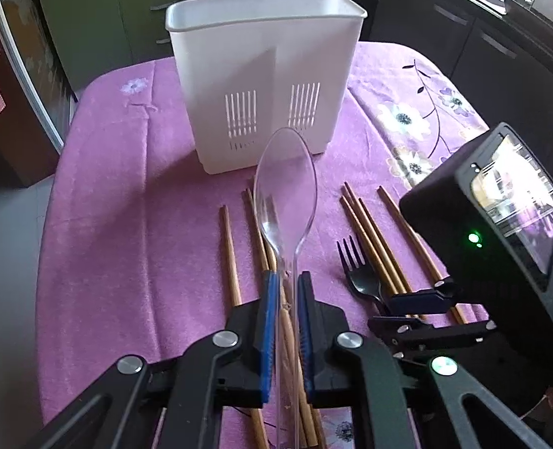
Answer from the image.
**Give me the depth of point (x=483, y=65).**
About 659mm.

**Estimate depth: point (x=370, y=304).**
About 242mm.

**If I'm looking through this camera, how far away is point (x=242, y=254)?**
About 261mm.

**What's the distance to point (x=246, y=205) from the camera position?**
About 285mm.

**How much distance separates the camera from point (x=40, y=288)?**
About 228mm.

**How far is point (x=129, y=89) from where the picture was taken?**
About 376mm.

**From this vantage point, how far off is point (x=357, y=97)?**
About 376mm.

